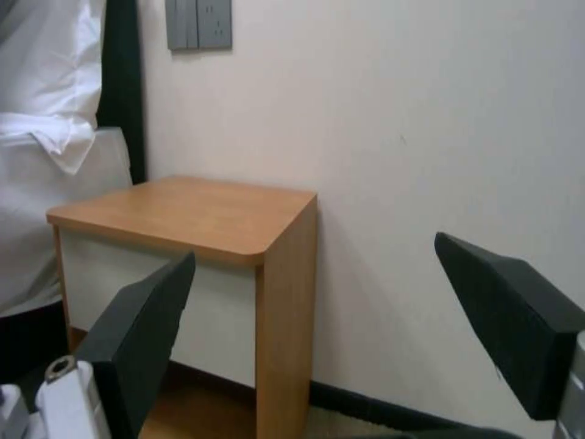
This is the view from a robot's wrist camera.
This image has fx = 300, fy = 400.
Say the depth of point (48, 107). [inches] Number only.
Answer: 22.9
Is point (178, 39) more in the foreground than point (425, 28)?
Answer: Nope.
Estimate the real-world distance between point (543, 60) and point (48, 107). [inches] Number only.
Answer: 36.9
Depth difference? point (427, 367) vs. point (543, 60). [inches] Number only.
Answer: 6.5
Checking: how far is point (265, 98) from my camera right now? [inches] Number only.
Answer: 26.8
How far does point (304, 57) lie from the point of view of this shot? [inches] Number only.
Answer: 25.2
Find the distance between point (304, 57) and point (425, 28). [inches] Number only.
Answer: 9.5
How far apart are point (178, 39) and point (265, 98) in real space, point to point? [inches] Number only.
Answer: 9.5
